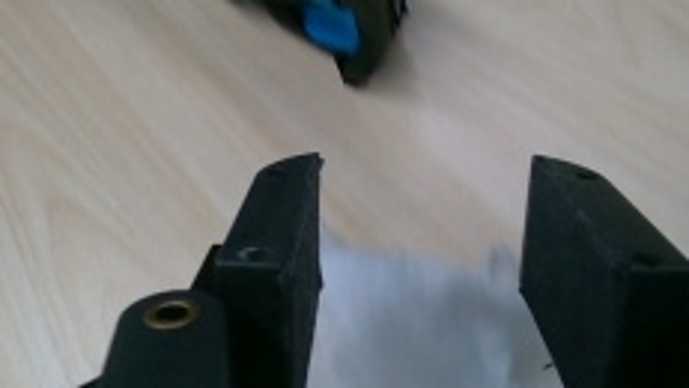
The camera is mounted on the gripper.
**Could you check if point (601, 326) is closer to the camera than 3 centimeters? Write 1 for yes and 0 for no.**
0

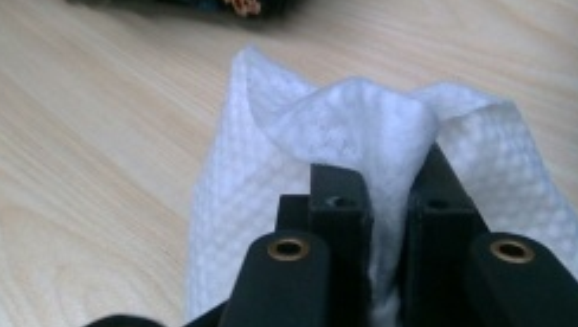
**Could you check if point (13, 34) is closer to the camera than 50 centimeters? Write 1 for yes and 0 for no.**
1

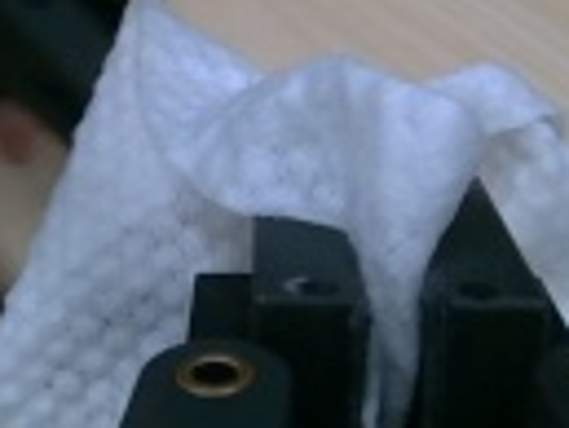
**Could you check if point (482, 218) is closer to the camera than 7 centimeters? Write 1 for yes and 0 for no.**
0

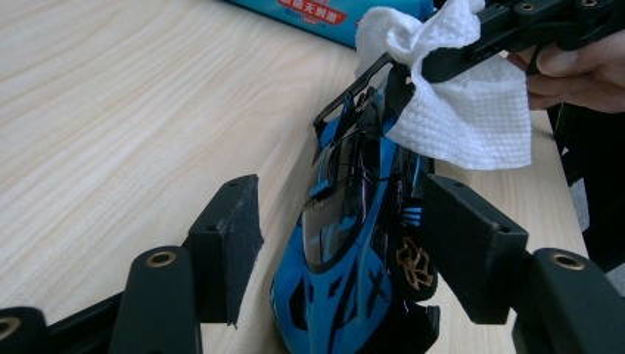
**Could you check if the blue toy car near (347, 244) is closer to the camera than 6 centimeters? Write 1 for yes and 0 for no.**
0

